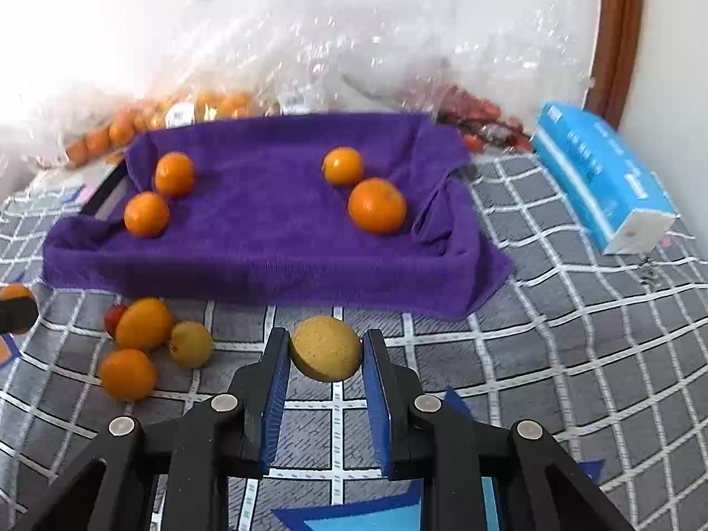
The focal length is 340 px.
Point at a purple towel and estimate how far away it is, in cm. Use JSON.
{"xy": [262, 232], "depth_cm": 26.0}
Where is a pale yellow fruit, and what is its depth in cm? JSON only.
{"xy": [326, 351], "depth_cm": 11.0}
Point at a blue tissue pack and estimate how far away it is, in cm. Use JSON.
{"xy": [584, 169], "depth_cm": 22.6}
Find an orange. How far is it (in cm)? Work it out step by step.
Location: (376, 207)
Edge pixels: (349, 196), (405, 215)
Span in pixels = √((405 − 349)² + (215 − 196)²) = 59 px
Physical span ≈ 4.2 cm
Depth = focal length × physical span ÷ span in pixels = 340 × 4.2 ÷ 59 = 24.2 cm
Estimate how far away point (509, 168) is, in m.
0.29
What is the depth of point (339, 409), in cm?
16.6
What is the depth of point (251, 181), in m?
0.31
